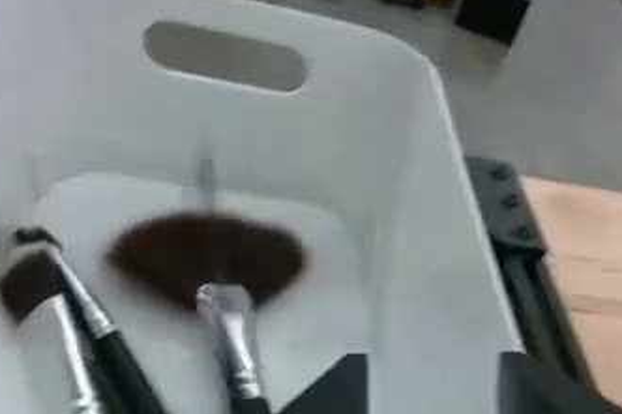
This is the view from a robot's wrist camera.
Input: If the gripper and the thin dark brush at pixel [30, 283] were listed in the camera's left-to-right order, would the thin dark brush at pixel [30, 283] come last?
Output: no
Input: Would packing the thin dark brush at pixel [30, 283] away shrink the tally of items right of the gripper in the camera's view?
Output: no
